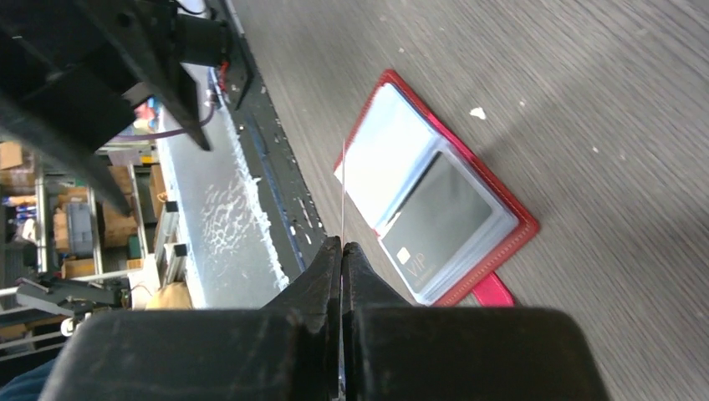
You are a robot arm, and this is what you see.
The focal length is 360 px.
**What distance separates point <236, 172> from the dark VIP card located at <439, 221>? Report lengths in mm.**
379

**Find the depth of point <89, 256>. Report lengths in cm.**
325.2

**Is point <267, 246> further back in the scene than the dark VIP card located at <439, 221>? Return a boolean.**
true

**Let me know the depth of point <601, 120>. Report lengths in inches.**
6.6

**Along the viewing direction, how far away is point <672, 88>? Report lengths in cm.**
14.6

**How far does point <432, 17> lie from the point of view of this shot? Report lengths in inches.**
9.4

